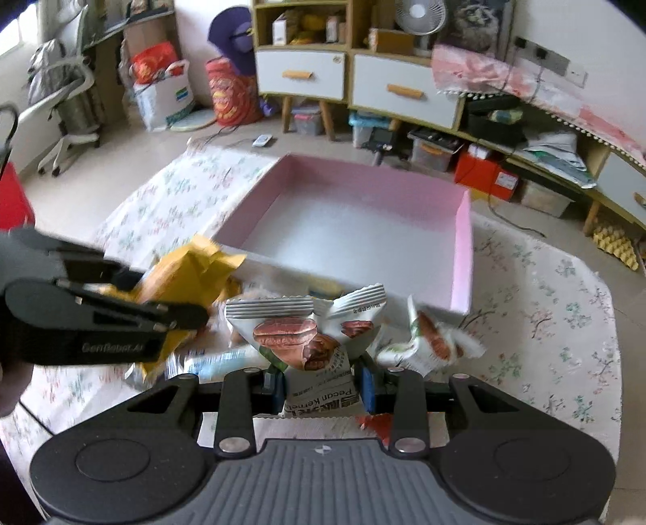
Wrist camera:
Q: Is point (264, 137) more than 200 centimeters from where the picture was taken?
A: no
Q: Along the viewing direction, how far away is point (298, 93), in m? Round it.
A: 0.96 meters
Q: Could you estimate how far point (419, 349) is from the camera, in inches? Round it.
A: 8 inches
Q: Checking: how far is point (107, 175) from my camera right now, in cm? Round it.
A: 112 centimeters
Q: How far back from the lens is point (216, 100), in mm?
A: 1166 millimeters
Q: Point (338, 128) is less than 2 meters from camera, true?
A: yes
